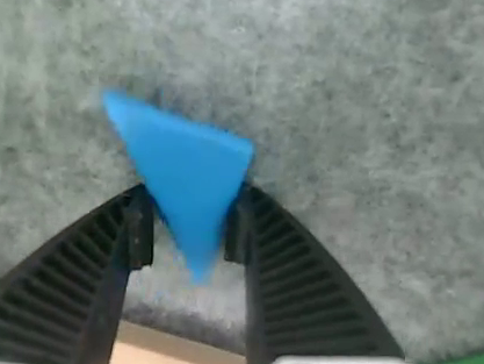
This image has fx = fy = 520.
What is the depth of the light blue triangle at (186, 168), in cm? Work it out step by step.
Real span ≈ 2.4 cm
Opposite edges: (147, 190), (243, 138)
Span in the image = √((243 - 147)² + (190 - 138)²) = 109 px
Distance = focal length · real span / span in the image = 520 · 2.4 / 109 = 11.4 cm
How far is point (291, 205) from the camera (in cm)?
11.8
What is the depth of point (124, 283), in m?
0.11
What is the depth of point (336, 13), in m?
0.11
